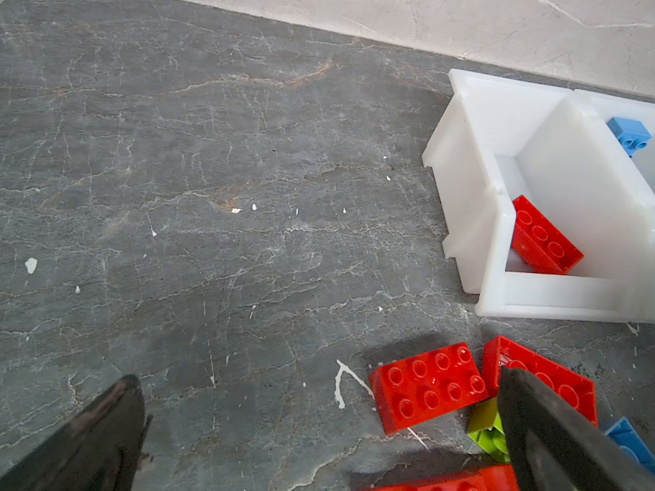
<question>To drag a selection box from the center of the red lego at pixel column 426, row 385 to the center of the blue rectangular plastic brick at pixel column 628, row 130 in top-origin pixel coordinates, would the y displacement be positive or negative? Return JSON.</question>
<answer>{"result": "negative"}</answer>
<question>Would shifting the red lego at pixel column 426, row 385 to the left, in the camera's view, reduce its clearance from the blue rectangular plastic brick at pixel column 628, row 130? Return JSON.</question>
<answer>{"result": "no"}</answer>
<question>If I flick the blue rectangular plastic brick at pixel column 628, row 130 sideways toward whichever left-or-right border of the image is farthest, does it go left or right? Return JSON.</question>
<answer>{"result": "left"}</answer>
<question>Would turning the camera right reduce the error in centring the red lego at pixel column 426, row 385? Return JSON.</question>
<answer>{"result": "yes"}</answer>
<question>Suppose we store range-from-camera for the blue rectangular plastic brick at pixel column 628, row 130 and the red lego at pixel column 426, row 385. Which gets the minimum of the two ranges, the blue rectangular plastic brick at pixel column 628, row 130 or the red lego at pixel column 426, row 385? Return JSON.</question>
<answer>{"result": "the red lego"}</answer>
